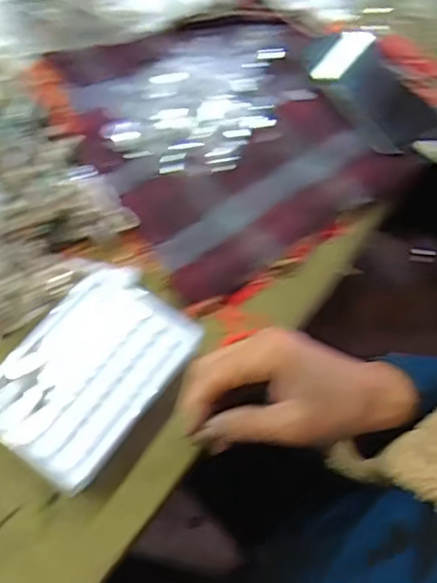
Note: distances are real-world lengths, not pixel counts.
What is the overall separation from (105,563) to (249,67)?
0.462 m

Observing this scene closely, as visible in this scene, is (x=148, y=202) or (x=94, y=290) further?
(x=148, y=202)

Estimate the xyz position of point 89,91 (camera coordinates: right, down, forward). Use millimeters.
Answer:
(-118, -183, 529)

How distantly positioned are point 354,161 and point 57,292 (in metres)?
0.282

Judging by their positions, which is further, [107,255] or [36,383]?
[107,255]

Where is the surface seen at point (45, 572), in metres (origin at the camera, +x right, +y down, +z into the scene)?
(-0.103, 0.168, 0.352)

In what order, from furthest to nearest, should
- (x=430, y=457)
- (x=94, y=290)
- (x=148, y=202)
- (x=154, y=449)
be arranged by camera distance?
(x=148, y=202), (x=94, y=290), (x=154, y=449), (x=430, y=457)

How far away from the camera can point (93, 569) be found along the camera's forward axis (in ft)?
1.163

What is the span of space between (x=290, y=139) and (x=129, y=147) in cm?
14.6

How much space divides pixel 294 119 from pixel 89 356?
0.987ft

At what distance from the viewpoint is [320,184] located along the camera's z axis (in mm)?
505

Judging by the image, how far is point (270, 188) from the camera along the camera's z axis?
1.655ft

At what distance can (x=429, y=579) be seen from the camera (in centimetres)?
29.6

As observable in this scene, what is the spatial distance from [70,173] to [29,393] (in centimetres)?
19.0

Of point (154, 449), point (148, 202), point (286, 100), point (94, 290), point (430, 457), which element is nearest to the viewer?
point (430, 457)

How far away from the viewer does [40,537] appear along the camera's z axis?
1.193 ft

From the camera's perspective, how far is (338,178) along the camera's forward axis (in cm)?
51.2

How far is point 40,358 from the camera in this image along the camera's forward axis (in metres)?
0.398

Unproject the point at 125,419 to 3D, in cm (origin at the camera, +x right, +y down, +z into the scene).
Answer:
(-6.1, 8.4, 38.6)

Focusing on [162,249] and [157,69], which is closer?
[162,249]

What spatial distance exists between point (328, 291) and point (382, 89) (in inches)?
9.14

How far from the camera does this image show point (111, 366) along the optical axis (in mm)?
402

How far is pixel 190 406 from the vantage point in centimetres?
35.9
